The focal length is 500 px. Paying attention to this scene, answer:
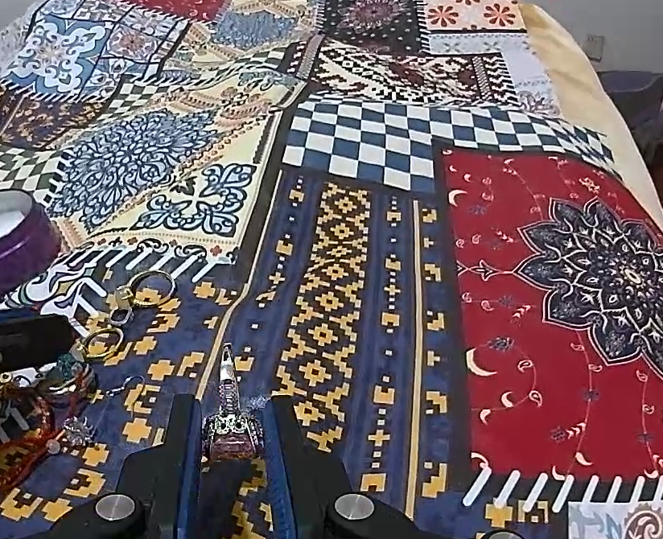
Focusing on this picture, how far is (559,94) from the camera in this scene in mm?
460

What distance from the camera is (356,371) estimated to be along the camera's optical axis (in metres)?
0.170

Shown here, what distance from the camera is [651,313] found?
0.192 metres

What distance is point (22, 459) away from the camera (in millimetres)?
130

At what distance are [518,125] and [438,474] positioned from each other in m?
0.255

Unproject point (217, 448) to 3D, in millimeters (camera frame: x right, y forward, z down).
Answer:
(-28, 118, 46)

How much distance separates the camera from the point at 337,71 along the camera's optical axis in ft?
1.379

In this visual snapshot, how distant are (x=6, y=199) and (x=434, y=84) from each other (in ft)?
1.235

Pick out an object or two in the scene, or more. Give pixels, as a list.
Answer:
- small ornate ring (234, 434)

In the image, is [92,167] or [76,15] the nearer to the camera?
[92,167]

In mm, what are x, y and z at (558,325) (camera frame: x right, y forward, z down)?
(94, 187, 21)

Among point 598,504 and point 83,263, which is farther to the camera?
point 83,263

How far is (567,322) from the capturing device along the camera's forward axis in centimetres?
18.8

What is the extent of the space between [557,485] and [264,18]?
2.206ft

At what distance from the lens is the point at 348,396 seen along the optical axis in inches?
6.36

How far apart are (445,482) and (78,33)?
63.0 centimetres

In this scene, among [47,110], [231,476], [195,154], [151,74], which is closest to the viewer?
[231,476]

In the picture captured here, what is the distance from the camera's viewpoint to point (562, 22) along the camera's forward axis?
131.2cm
